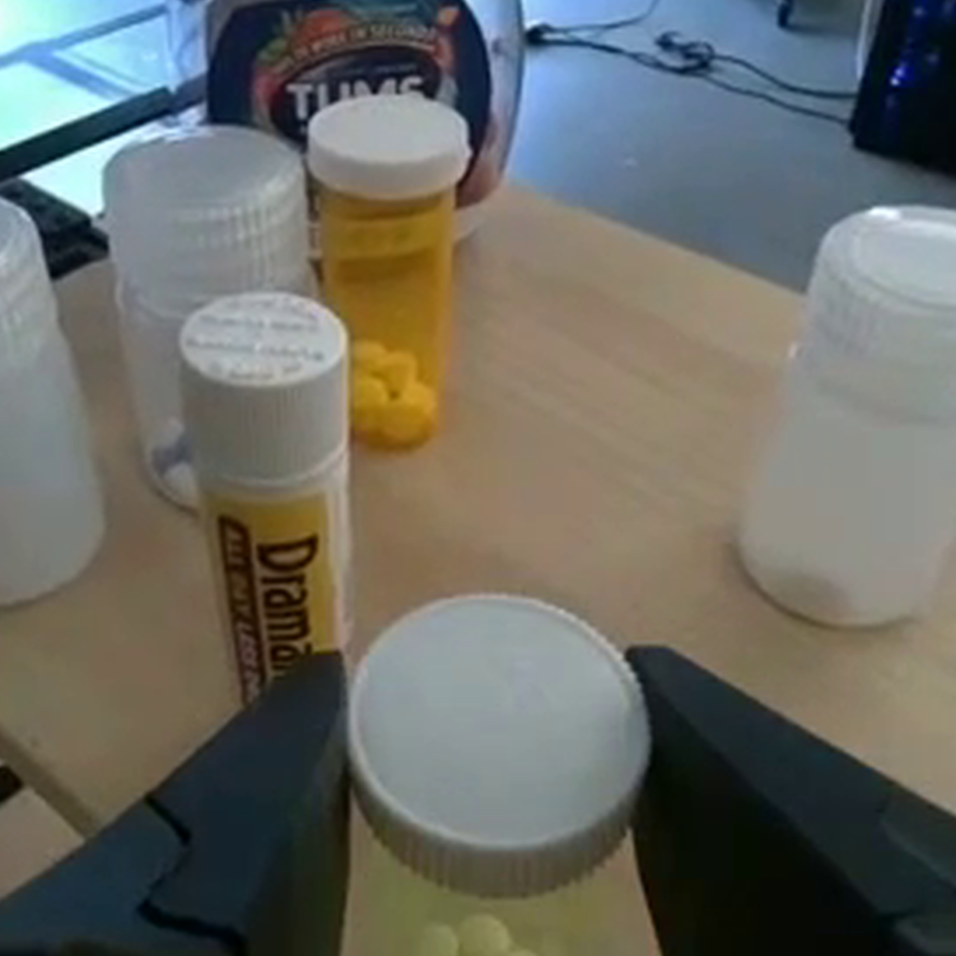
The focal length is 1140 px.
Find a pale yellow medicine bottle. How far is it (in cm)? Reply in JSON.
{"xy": [495, 723], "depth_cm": 9.5}
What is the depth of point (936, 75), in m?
2.41
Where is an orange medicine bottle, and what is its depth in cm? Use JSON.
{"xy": [386, 145], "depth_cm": 18.4}
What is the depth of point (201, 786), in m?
0.08
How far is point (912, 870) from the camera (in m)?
0.06
